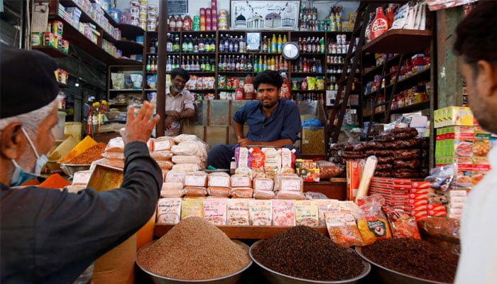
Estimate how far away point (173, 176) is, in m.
1.873
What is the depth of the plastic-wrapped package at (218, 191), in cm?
178.5
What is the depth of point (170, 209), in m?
1.604
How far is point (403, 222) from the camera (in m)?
1.513
